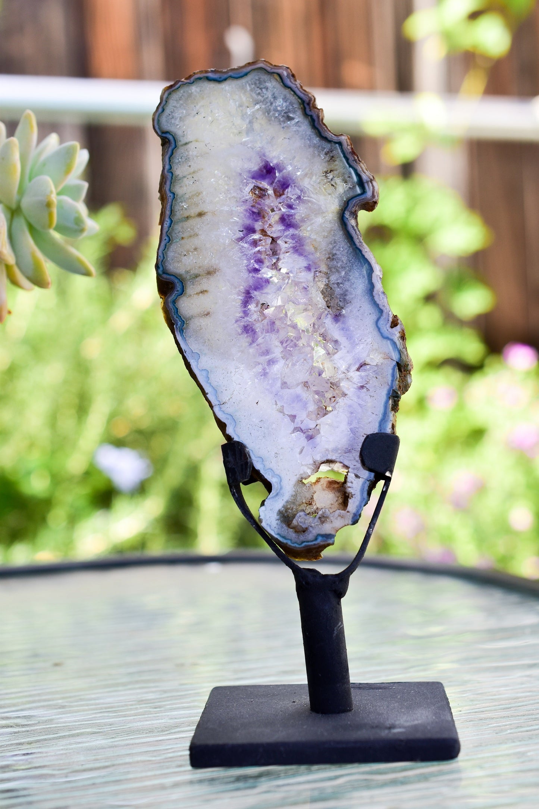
the pale green succulent leaf near (x=26, y=145) depth (from camera):
49cm
the amethyst slice near (x=279, y=292) depth (from camera):
45cm
pixel (x=303, y=361) depth (from camera):
44cm
the black metal display stand depth (from camera):
43cm
pixel (x=277, y=461) depth (from camera):
44cm
pixel (x=288, y=168) depth (from camera):
45cm
depth to pixel (x=249, y=172):
45cm
